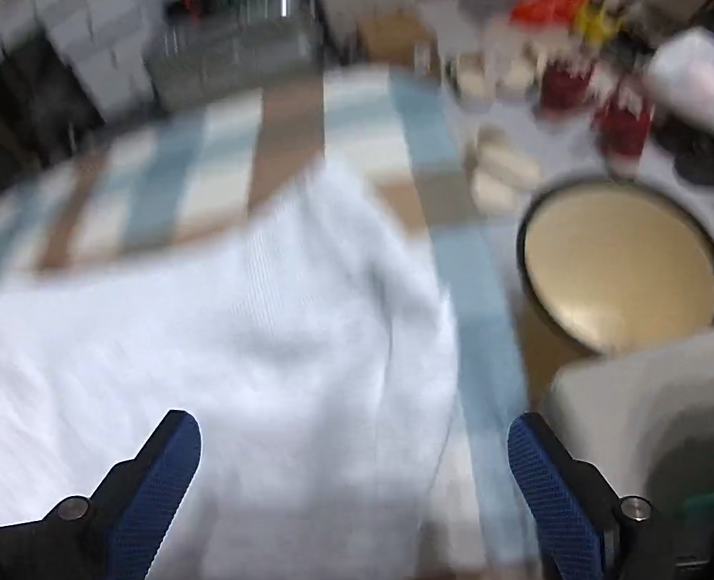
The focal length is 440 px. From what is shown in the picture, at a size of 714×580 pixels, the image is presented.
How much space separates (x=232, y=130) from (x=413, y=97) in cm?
17.5

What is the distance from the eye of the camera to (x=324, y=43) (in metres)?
1.118

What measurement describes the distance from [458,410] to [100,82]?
152.4 centimetres

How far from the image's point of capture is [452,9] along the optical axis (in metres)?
1.345

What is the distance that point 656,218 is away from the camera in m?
0.421

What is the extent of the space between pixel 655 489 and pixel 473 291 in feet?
0.492

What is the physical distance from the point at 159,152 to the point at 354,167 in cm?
22.4

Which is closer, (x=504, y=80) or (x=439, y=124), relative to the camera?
(x=439, y=124)

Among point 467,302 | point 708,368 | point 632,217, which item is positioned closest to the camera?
point 708,368

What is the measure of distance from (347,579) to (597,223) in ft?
1.499

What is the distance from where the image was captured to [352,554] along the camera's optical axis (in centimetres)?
16.5

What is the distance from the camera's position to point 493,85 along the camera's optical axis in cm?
99.3

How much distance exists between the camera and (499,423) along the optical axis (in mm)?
201

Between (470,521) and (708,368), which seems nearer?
(708,368)

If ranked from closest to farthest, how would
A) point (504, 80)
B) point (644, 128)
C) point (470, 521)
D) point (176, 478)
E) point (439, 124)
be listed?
1. point (176, 478)
2. point (470, 521)
3. point (439, 124)
4. point (644, 128)
5. point (504, 80)

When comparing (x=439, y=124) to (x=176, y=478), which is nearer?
(x=176, y=478)

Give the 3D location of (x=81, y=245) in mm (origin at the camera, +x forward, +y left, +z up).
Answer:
(361, 262, 44)

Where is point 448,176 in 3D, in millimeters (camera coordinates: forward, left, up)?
(303, -65, 81)

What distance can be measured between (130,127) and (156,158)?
1.159 m

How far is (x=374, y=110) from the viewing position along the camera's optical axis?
1.199 ft

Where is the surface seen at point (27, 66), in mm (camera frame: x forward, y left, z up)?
(1214, 1303, 894)

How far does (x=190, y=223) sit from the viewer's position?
33.6 cm

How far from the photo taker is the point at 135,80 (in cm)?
120.1
